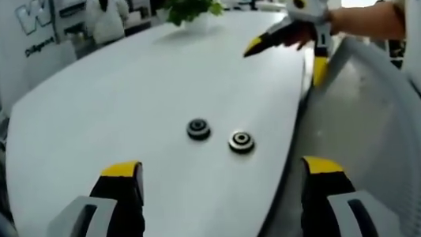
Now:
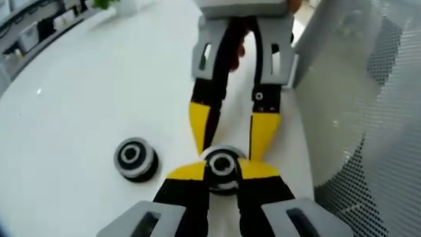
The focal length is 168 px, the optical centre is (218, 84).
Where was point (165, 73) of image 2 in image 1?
[223, 89]
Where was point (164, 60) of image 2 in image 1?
[223, 81]
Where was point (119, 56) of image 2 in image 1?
[191, 70]
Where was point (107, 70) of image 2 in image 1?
[182, 78]
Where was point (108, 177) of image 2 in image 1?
[178, 135]
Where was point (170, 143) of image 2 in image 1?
[218, 126]
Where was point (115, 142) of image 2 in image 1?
[186, 120]
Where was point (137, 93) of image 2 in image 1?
[204, 97]
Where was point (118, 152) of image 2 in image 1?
[191, 122]
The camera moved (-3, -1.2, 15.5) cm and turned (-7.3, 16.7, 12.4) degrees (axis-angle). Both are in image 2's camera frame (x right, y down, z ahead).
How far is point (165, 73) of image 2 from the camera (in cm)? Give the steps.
In image 1: (223, 89)
Lens distortion: small
Corrected for the turn = (223, 89) rotated by (7.3, -16.7, -12.4) degrees = (172, 72)
Shift in x = 172 − 165 = 7 px, too small to triangulate
Depth ≈ 25.5 cm
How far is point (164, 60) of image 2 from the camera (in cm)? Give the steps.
In image 1: (223, 81)
Lens distortion: small
Corrected for the turn = (223, 81) rotated by (7.3, -16.7, -12.4) degrees = (170, 63)
Shift in x = 170 − 164 = 6 px, too small to triangulate
Depth ≈ 28.6 cm
